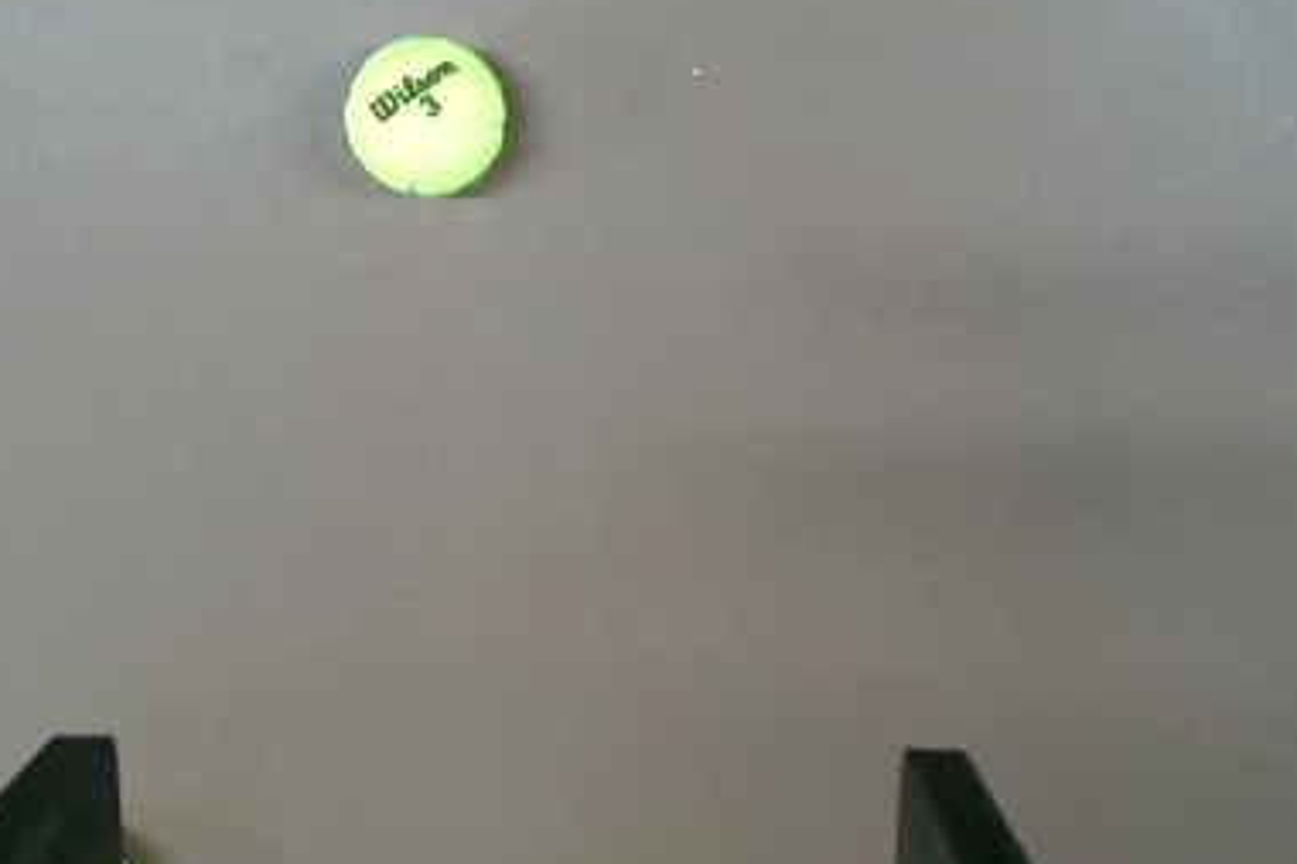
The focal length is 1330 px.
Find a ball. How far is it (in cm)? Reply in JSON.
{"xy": [428, 110], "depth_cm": 55.0}
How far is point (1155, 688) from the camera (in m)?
0.647
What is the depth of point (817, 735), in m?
0.653
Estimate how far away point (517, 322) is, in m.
0.625
